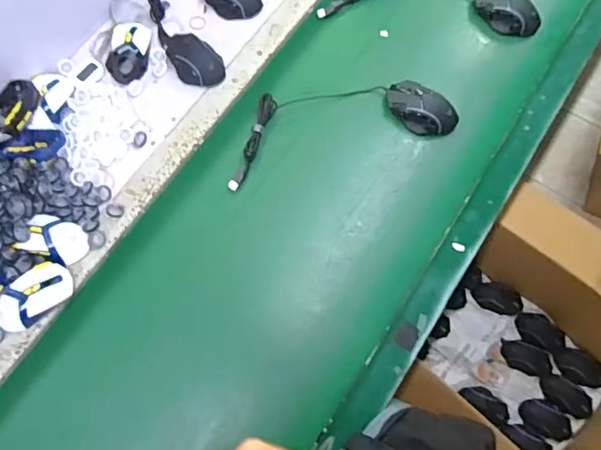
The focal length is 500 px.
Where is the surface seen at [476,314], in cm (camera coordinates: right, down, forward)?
(42.3, 22.0, 128.7)

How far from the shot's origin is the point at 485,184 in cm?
81.2

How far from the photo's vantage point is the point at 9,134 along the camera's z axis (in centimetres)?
73.1

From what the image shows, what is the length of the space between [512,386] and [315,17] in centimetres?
94.9

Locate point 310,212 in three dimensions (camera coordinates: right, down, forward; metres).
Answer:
(0.013, -0.019, 0.789)

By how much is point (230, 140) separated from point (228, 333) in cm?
30.6

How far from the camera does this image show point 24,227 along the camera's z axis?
69.4 cm

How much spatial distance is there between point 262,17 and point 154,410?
685 millimetres

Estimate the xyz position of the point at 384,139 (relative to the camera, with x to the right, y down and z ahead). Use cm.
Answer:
(13.1, -13.9, 83.9)

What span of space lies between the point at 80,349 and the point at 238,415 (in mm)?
244

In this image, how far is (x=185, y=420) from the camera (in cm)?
70.4

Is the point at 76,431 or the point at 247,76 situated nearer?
the point at 76,431

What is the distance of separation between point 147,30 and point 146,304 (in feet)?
1.59

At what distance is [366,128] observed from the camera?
2.754 ft

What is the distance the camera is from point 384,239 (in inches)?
30.96

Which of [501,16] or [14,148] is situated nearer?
[14,148]

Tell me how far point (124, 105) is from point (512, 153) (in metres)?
0.62

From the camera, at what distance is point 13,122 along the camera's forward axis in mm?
733

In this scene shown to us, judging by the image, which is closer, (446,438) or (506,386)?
(446,438)

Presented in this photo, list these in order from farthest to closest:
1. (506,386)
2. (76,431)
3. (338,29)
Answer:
(506,386) → (338,29) → (76,431)

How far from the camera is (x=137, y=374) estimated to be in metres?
0.71

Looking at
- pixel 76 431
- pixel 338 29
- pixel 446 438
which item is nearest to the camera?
pixel 446 438

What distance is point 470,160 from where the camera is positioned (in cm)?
82.6
